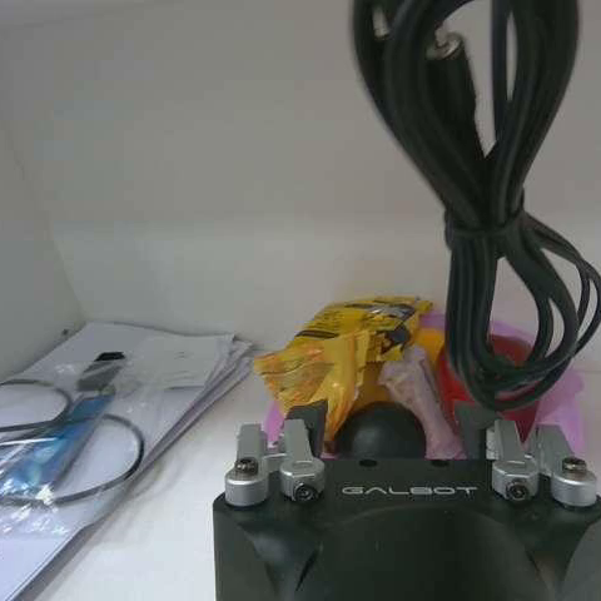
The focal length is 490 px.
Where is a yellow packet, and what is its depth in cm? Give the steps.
Position in the image: (390, 318)
Edges: (305, 325), (416, 330)
Apparent span = √((416 - 305)² + (330 - 325)²) = 111 px
Actual span ≈ 8.8 cm
Distance = focal length × actual span / apparent span = 490 × 8.8 / 111 = 38.8 cm
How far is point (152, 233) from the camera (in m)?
0.50
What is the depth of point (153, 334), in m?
0.54
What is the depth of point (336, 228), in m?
0.44
